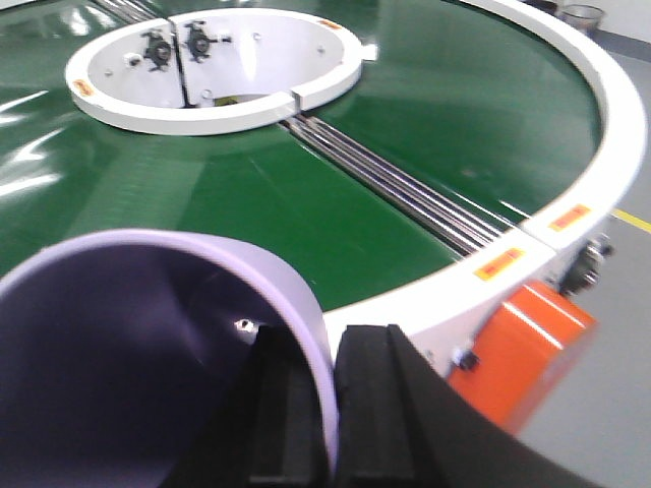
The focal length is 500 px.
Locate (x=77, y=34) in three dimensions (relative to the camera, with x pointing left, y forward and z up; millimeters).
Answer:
(624, 1301, 493)

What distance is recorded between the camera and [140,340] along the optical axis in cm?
15.9

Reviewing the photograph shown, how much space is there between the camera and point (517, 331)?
0.594m

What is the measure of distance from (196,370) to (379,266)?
19.66 inches

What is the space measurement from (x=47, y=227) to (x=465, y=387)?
1.996 feet

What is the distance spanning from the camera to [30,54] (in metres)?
1.196

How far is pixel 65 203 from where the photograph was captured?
76.2cm

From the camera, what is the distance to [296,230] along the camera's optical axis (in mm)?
716

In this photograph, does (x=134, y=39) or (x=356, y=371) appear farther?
(x=134, y=39)

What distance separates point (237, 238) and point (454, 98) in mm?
589

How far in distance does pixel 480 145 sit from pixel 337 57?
0.463 metres

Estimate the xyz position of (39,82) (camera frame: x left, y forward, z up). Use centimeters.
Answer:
(60.1, 108.1, 30.5)

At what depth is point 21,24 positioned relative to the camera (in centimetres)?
135.1

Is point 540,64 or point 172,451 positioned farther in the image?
point 540,64

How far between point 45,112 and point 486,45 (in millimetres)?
1012

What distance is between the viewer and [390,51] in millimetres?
1230

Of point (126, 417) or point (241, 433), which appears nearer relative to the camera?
point (241, 433)

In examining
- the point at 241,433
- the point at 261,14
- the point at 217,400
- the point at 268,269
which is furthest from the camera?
the point at 261,14

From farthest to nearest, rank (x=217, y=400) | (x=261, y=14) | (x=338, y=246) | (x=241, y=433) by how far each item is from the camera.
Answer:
(x=261, y=14) > (x=338, y=246) > (x=217, y=400) > (x=241, y=433)

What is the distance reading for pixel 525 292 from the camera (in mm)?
613

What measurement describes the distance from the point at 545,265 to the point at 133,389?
0.592m

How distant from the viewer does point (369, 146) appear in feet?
2.940

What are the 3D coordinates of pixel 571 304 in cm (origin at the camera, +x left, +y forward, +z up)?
(-27.9, 56.5, -8.8)
